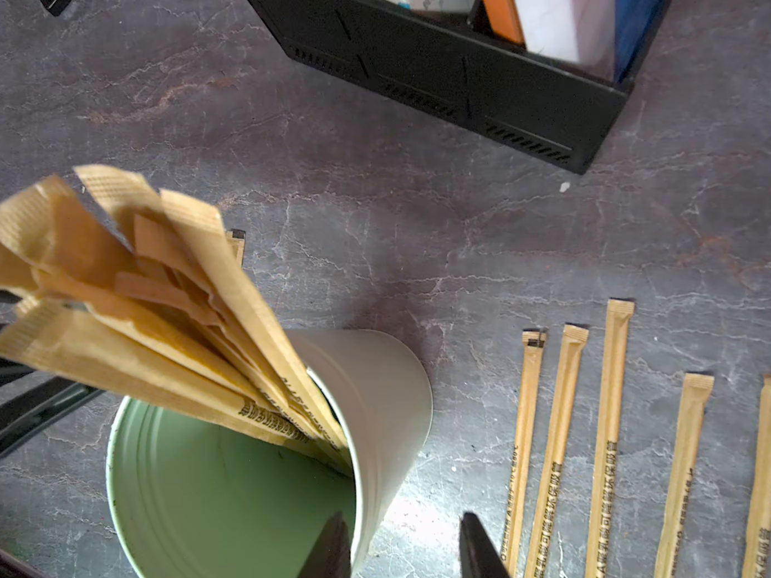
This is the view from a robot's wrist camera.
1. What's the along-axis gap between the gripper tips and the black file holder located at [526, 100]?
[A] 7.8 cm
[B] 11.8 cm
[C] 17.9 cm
C
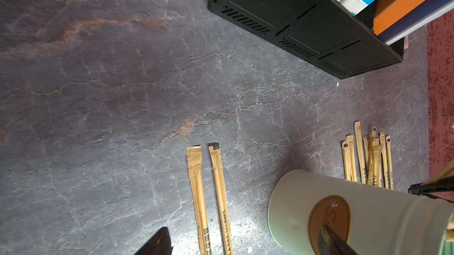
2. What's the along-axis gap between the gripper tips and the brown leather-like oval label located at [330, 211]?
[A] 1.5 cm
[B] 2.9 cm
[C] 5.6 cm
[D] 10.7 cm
C
